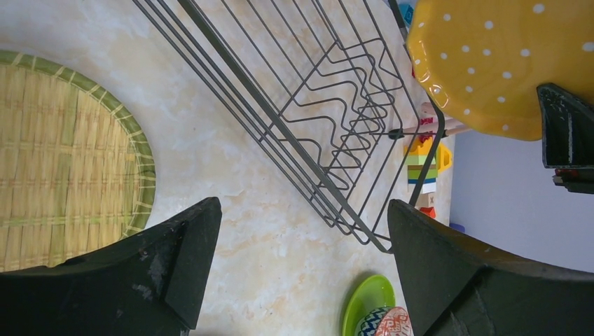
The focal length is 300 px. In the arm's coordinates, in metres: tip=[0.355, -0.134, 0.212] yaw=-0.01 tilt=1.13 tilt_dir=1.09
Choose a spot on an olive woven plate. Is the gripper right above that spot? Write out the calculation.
Olive woven plate: at (77, 164)
Spot straight below the gripper: (159, 198)
Offset right in the image ≈ -0.067 m
Offset up in the image ≈ 0.027 m
Image right, in the arm's axes = (cos(yaw), sin(yaw)) = (cos(-0.01), sin(-0.01)) = (1.000, -0.010)
Image up, in the arm's axes = (-sin(yaw), cos(yaw)) = (0.010, 1.000)
Move = offset right × image right + offset up × image up = -0.067 × (1.000, -0.010) + 0.027 × (0.010, 1.000) = (-0.067, 0.028) m
New position = tip + move = (0.355, -0.134) + (-0.067, 0.028) = (0.288, -0.106) m
Distance to move = √((-0.067)² + 0.028²) = 0.073 m
Lined up (within 0.02 m)? 0.073 ≥ 0.02, so no
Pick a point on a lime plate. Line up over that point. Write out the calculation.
Lime plate: at (372, 297)
Spot straight below the gripper: (159, 198)
Offset right in the image ≈ 0.360 m
Offset up in the image ≈ -0.179 m
Image right, in the arm's axes = (cos(yaw), sin(yaw)) = (cos(-0.01), sin(-0.01)) = (1.000, -0.010)
Image up, in the arm's axes = (-sin(yaw), cos(yaw)) = (0.010, 1.000)
Move = offset right × image right + offset up × image up = 0.360 × (1.000, -0.010) + (-0.179) × (0.010, 1.000) = (0.358, -0.183) m
New position = tip + move = (0.355, -0.134) + (0.358, -0.183) = (0.713, -0.317) m
Distance to move = √(0.358² + (-0.183)²) = 0.402 m
Lined up already (within 0.02 m)? 0.402 ≥ 0.02, so no
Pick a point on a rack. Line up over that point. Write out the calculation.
Rack: at (300, 73)
Spot straight below the gripper: (159, 198)
Offset right in the image ≈ 0.175 m
Offset up in the image ≈ 0.167 m
Image right, in the arm's axes = (cos(yaw), sin(yaw)) = (cos(-0.01), sin(-0.01)) = (1.000, -0.010)
Image up, in the arm's axes = (-sin(yaw), cos(yaw)) = (0.010, 1.000)
Move = offset right × image right + offset up × image up = 0.175 × (1.000, -0.010) + 0.167 × (0.010, 1.000) = (0.177, 0.165) m
New position = tip + move = (0.355, -0.134) + (0.177, 0.165) = (0.532, 0.031) m
Distance to move = √(0.177² + 0.165²) = 0.242 m
Lined up already (within 0.02 m)? 0.242 ≥ 0.02, so no
